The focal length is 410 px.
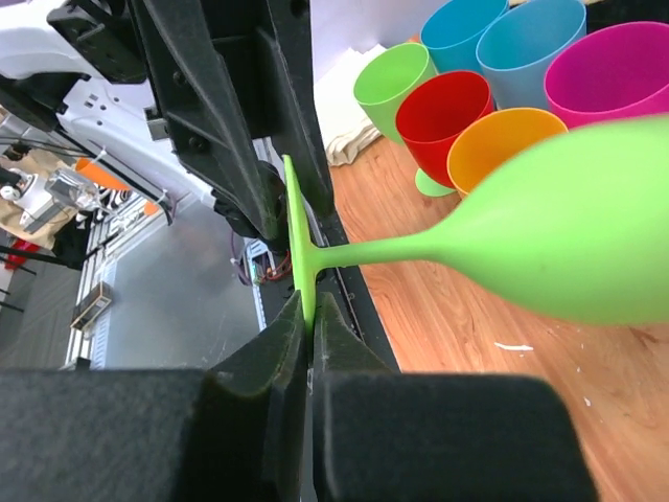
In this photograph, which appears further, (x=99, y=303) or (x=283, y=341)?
(x=99, y=303)

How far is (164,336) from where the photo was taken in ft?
2.165

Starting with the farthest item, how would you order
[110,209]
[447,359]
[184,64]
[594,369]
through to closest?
[110,209], [447,359], [594,369], [184,64]

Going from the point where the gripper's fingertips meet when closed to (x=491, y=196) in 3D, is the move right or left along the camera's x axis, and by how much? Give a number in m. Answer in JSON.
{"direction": "right", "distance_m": 0.062}

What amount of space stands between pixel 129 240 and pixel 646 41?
3.004ft

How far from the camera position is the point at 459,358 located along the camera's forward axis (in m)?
0.399

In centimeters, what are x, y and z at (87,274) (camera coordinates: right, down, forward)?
(-55.8, 6.0, 92.3)

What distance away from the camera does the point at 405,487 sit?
1.11 inches

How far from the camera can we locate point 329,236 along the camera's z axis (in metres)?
0.590

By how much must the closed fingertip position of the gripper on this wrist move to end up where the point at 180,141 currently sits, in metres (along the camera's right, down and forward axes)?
(-0.063, -0.069, 0.038)

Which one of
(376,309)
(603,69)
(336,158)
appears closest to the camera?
(603,69)

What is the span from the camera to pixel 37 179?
3.813 ft

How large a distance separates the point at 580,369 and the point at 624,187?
0.279 metres

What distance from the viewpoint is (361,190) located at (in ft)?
1.933

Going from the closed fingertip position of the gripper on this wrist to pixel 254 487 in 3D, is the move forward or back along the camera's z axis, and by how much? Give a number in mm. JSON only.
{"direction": "back", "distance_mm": 95}

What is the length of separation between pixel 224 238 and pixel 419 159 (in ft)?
1.437

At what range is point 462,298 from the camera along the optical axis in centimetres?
42.8

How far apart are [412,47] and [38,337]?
3.123 metres

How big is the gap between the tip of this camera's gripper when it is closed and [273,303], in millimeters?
427

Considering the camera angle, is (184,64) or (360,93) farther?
(360,93)

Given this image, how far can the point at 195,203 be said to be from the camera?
2.680 ft

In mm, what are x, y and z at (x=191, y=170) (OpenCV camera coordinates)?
(-65, -36, 189)

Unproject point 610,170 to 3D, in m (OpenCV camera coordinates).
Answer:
(0.087, -0.024, 0.125)

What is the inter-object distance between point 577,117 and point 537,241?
0.198 meters

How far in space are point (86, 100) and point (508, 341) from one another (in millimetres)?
516

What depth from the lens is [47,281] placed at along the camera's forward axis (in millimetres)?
3024

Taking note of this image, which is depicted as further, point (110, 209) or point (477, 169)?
point (110, 209)
